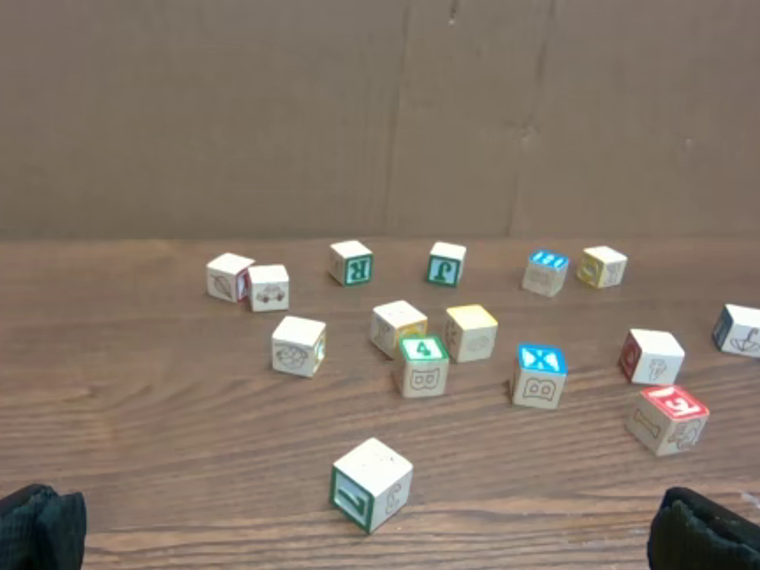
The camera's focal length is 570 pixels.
> Pick the nearer of the pale cream cube near (301, 333) and the teal-faced cube near (372, 472).
the teal-faced cube
> how far apart the pale cream cube near (301, 333) and the teal-faced cube near (372, 472)
No need to be exact.
14 centimetres
> Would the teal-faced cube near (372, 472) make it through a 2 centimetres-wide passage?
no
